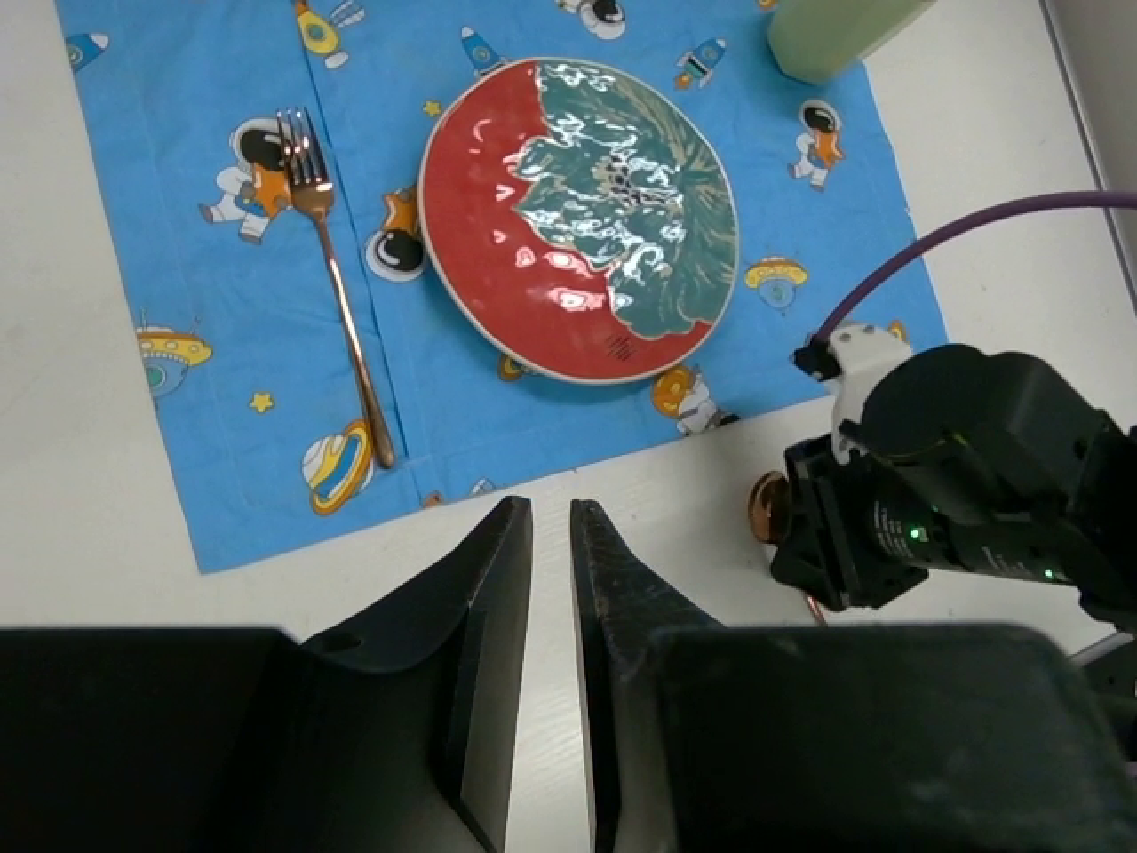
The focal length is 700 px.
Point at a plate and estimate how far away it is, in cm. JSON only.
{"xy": [578, 217], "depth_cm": 45.4}
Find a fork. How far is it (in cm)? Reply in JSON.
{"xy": [310, 182], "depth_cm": 40.8}
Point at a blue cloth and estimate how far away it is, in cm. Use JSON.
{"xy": [183, 80], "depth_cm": 39.4}
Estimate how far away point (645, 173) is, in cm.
47.2
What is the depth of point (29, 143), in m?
0.36
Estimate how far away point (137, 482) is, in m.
0.36
